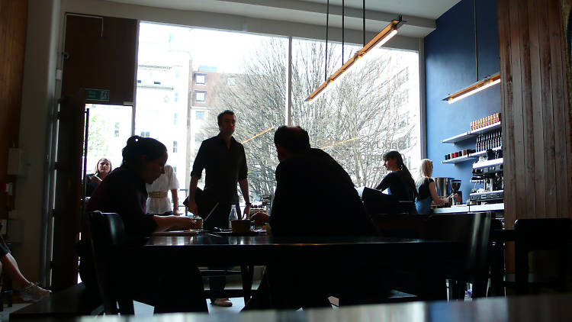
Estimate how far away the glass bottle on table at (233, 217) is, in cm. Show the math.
Endpoints: (233, 205), (229, 228)
Actual span ≈ 13.9 cm
Span in the image = √((233 − 229)² + (228 − 205)²) = 23 px
Focal length ≈ 490 px
Depth = focal length × actual span / span in the image = 490 × 13.9 / 23 = 296.1 cm
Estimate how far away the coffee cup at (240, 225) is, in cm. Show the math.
Endpoints: (231, 226), (251, 226)
Actual span ≈ 9.6 cm
Span in the image = 251 − 231 = 20 px
Depth = focal length × actual span / span in the image = 490 × 9.6 / 20 = 235.2 cm
